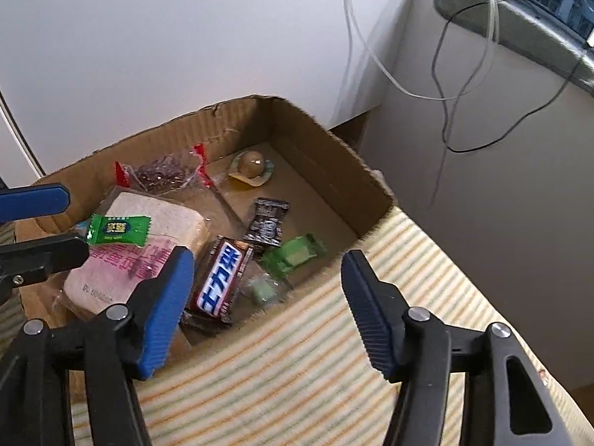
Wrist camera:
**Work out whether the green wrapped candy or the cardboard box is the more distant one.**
the cardboard box

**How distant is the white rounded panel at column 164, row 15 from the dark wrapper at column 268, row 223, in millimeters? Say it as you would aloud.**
two hundred twelve millimetres

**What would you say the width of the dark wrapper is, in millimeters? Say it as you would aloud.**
twenty-five millimetres

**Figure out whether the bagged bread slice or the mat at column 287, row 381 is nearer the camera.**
the mat

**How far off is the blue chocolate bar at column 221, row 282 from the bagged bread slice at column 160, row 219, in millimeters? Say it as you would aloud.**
sixty-four millimetres

